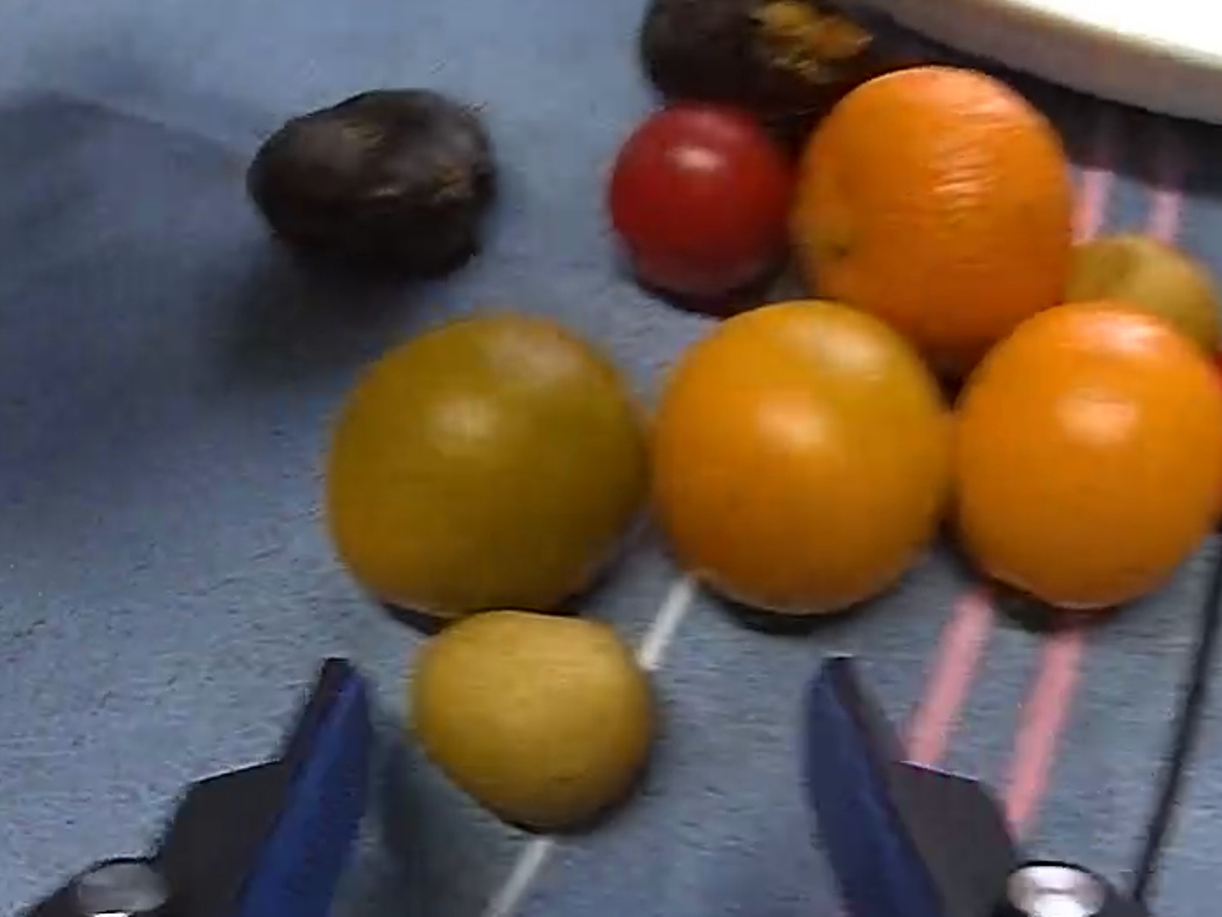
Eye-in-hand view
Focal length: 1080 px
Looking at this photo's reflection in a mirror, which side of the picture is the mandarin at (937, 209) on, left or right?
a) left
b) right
a)
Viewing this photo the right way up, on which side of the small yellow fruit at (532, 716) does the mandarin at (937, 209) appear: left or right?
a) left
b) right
b)
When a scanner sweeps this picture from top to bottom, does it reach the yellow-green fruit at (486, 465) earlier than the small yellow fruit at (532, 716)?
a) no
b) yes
b)
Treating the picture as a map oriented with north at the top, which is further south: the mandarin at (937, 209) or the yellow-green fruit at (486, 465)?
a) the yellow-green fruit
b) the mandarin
a)
